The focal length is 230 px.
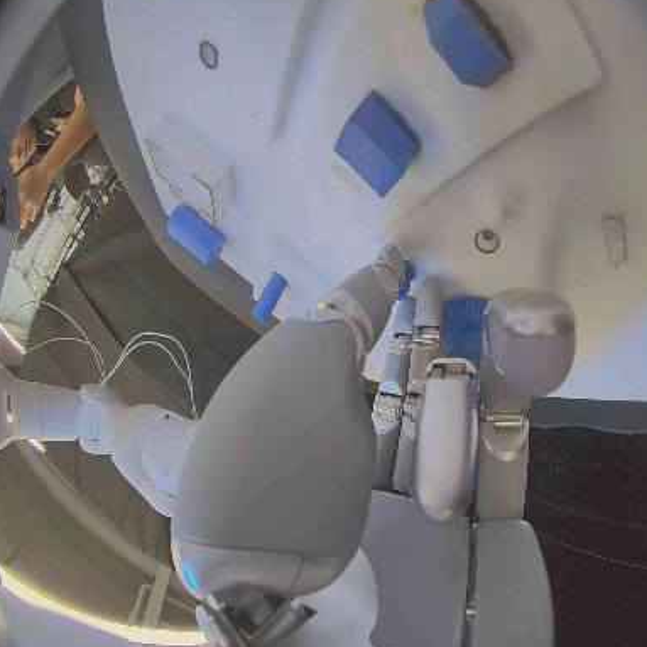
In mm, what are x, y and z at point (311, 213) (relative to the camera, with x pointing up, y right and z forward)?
(53, -8, 135)

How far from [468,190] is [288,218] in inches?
4.53

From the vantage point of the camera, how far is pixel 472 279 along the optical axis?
0.097 meters

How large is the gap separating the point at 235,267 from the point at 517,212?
31.2 cm

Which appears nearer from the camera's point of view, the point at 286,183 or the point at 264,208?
the point at 286,183

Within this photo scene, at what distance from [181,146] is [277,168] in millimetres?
78

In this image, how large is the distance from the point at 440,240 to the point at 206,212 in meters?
0.173

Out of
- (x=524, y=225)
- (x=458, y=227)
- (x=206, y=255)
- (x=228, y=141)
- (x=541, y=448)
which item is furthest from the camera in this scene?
(x=541, y=448)

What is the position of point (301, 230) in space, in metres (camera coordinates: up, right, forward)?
(0.051, -0.016, 0.154)

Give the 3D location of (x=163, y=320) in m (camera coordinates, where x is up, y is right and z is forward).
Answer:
(0.038, -0.931, 1.161)

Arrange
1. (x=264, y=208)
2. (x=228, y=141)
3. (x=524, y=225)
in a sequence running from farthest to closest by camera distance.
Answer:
(x=264, y=208), (x=228, y=141), (x=524, y=225)

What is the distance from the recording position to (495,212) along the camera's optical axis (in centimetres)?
6.8

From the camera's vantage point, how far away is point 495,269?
84 millimetres

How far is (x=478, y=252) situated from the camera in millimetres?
85

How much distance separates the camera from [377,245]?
121 millimetres

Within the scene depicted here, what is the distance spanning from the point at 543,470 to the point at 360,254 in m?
0.678

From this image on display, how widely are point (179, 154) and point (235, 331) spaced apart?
1290mm

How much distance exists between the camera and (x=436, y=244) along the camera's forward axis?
9.7cm

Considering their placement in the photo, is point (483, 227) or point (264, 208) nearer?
point (483, 227)

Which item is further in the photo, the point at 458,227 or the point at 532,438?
the point at 532,438

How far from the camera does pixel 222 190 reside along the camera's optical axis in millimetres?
153

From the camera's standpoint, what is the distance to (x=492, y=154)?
0.057 meters

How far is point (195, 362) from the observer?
3.862ft
